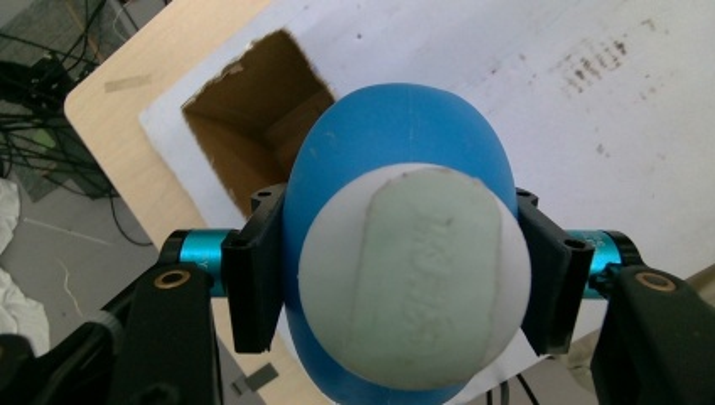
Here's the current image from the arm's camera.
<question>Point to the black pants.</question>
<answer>I don't see any black pants in this image.</answer>
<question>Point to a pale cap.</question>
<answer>(417, 280)</answer>
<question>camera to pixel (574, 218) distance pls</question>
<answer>I'd estimate 39.0 cm.</answer>
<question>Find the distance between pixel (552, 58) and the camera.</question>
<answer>Pixel (552, 58) sits about 37.9 cm away.</answer>
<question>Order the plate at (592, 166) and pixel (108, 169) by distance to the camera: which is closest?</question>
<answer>No plate in view, so I can't say.</answer>
